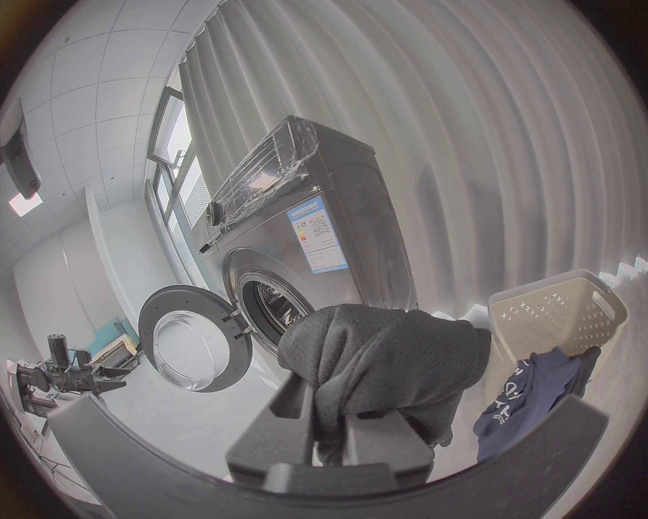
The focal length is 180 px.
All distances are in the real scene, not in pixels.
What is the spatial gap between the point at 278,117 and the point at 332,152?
752 millimetres

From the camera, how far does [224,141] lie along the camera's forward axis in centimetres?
93.1

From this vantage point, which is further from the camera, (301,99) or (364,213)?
(301,99)

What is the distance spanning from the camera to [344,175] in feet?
0.932

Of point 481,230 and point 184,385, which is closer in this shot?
point 184,385

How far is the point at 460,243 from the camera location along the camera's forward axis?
613 mm

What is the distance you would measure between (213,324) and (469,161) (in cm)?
110.7

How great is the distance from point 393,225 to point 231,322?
604mm

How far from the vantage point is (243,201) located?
0.989ft

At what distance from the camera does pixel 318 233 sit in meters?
0.255

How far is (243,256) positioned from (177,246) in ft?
12.107

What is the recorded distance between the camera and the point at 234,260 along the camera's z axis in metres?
0.445

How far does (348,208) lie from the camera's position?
269 millimetres

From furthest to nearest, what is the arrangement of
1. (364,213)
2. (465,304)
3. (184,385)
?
(465,304) → (184,385) → (364,213)

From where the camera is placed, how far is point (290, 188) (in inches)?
9.64

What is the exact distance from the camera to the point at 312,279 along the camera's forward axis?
0.990 ft

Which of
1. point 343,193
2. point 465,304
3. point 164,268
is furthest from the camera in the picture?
point 164,268

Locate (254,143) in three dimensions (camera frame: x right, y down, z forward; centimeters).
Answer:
(-39.7, -65.5, 84.4)

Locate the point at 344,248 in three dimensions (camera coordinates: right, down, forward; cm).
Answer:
(2.8, -1.6, 24.6)

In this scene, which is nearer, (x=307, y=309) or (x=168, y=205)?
(x=307, y=309)

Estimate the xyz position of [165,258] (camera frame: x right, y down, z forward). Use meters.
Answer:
(-3.265, -0.017, 2.820)

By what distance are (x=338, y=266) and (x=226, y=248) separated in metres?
0.322

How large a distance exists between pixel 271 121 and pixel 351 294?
94.5 cm
